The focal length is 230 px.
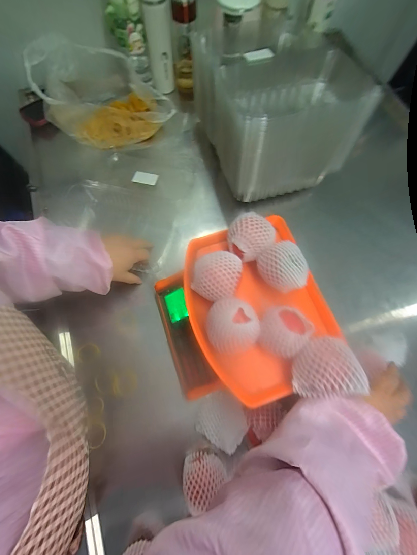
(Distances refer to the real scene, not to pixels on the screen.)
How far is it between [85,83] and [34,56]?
0.404 feet

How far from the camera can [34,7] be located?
54.9cm

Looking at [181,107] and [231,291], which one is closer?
[231,291]

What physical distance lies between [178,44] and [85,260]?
0.732m

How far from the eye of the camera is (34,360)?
22.9cm

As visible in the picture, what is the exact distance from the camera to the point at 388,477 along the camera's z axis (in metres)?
0.280

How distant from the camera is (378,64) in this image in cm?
86.2

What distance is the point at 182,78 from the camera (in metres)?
0.716

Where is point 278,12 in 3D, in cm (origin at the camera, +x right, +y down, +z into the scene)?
(18.3, -69.7, 60.6)

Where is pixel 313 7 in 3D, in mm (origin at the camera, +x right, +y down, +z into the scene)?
(289, -744, 636)

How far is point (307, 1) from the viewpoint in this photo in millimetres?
662

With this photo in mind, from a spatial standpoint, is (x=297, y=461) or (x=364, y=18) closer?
(x=297, y=461)

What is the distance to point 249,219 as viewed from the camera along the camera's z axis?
14.50 inches

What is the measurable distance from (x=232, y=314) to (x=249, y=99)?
0.475 meters

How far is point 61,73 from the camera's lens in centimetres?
49.5

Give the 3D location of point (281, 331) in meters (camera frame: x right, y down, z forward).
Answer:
(0.102, 0.075, 0.323)

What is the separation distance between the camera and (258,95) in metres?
0.507

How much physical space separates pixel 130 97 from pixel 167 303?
0.596 metres

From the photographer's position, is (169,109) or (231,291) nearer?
(231,291)

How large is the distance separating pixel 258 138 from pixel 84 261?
14.39 inches

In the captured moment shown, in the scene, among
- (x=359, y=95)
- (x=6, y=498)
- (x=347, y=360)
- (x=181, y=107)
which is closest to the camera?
(x=6, y=498)

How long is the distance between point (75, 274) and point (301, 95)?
0.593 metres

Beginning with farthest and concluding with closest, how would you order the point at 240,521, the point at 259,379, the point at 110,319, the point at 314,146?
the point at 110,319
the point at 314,146
the point at 259,379
the point at 240,521
